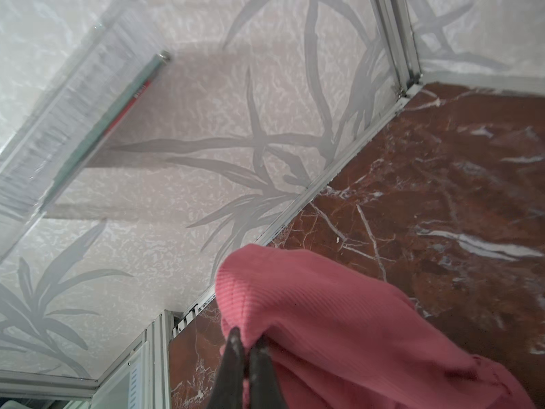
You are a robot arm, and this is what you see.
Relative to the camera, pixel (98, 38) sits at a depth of 27.0 centimetres.
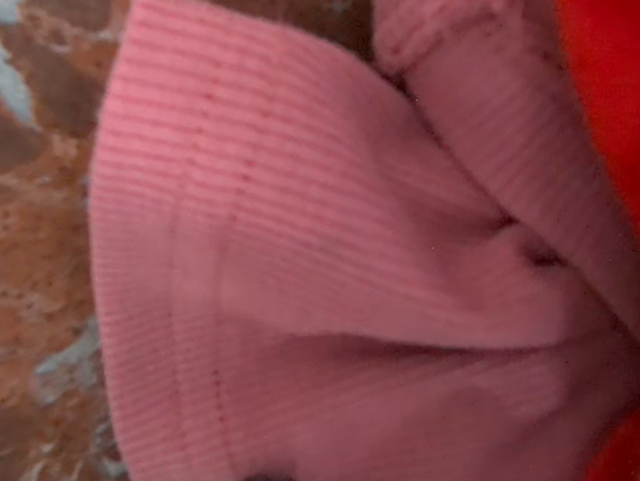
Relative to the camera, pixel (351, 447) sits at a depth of 9.0 centimetres.
